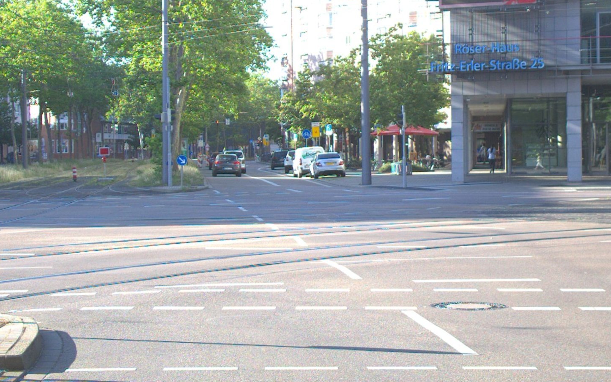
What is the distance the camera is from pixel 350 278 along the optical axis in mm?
17640

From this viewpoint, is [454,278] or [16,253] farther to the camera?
[16,253]

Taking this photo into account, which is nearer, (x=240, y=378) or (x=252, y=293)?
(x=240, y=378)

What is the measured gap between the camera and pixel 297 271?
18909 mm

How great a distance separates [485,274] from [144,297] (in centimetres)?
467

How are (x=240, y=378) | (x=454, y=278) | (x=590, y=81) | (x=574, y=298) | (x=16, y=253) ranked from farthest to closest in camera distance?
(x=590, y=81), (x=16, y=253), (x=454, y=278), (x=574, y=298), (x=240, y=378)

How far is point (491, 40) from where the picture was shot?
62976 mm

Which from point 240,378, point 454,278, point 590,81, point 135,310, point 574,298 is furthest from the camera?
point 590,81

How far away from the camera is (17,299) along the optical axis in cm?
1584

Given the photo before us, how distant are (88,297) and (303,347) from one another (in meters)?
4.83

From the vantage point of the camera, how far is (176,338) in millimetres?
12033

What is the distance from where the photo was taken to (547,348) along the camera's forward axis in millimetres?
11511

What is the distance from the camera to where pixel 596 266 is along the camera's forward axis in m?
19.0

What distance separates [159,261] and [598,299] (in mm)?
7638

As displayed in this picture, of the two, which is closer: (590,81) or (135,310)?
(135,310)

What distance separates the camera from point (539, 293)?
15.8m

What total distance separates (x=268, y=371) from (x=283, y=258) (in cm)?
1101

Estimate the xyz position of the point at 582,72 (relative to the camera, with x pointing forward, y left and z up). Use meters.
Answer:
(62.62, -12.00, 5.08)

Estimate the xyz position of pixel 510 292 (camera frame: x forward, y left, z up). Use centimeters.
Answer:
(1588, -224, -111)

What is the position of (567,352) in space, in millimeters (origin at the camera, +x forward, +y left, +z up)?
(11412, -2057, -1256)

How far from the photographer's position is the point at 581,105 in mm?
62687

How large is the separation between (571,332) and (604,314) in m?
1.47

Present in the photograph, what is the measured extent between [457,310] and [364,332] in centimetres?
202
